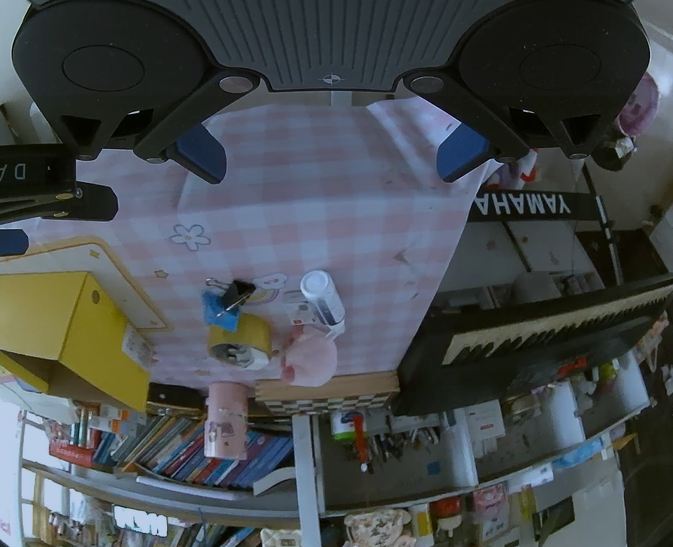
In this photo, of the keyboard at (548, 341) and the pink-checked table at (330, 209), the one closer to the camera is the pink-checked table.
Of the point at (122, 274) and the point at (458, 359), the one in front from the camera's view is the point at (122, 274).
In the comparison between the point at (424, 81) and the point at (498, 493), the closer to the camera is the point at (424, 81).
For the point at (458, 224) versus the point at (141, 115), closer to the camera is the point at (141, 115).
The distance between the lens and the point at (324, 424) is eighty-three centimetres.
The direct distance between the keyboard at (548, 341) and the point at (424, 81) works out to seventy-four centimetres.
